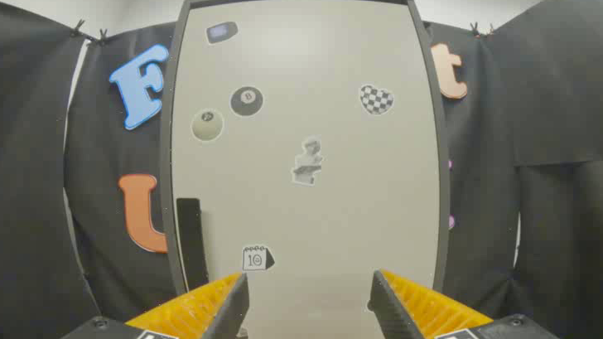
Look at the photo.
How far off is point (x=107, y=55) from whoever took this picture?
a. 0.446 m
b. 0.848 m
b. 0.848 m
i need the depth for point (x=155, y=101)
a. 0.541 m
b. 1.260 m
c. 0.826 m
c. 0.826 m
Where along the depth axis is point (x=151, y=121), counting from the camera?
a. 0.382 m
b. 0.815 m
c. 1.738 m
b. 0.815 m
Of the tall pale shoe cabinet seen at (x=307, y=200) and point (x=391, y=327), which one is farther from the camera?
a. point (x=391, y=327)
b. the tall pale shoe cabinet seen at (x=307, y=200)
b. the tall pale shoe cabinet seen at (x=307, y=200)
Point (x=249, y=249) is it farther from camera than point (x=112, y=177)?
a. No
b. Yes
a. No
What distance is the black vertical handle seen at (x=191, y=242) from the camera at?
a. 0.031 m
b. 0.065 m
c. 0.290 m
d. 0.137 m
c. 0.290 m
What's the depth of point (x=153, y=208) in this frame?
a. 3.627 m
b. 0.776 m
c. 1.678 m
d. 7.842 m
b. 0.776 m
